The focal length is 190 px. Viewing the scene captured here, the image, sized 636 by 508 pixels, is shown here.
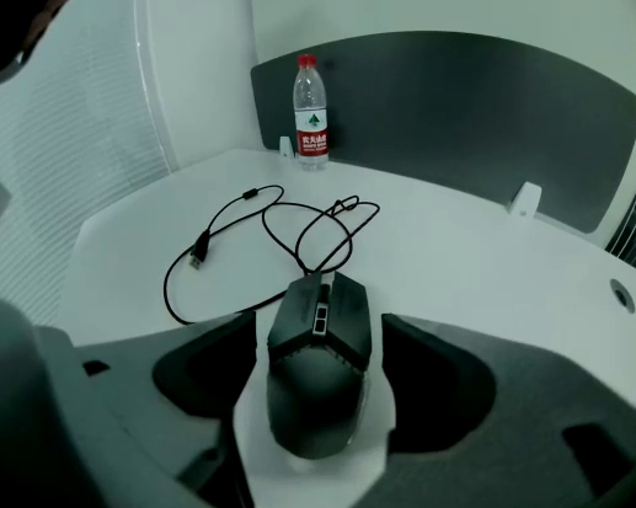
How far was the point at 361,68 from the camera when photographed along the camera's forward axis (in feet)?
0.698

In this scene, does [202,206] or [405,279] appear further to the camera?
[202,206]

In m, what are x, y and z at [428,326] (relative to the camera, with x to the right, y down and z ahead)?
(0.044, 0.030, 0.068)

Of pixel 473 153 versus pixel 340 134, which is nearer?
pixel 473 153

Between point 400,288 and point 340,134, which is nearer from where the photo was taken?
point 400,288

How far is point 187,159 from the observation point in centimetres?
50.6

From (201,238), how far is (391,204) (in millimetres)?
255

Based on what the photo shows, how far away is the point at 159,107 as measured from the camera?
1.149 ft

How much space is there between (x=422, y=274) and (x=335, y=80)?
0.354 metres

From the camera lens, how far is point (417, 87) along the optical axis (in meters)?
0.192

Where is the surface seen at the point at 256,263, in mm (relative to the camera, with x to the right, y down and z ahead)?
(-63, 11, 187)

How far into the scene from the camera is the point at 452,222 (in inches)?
8.38

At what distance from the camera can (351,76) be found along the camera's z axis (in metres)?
0.232

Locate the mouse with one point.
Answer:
[319,370]

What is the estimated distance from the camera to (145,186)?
1.380 feet

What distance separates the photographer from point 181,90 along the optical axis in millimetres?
364

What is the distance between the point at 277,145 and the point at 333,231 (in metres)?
0.376

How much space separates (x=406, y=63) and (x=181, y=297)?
41.8 cm
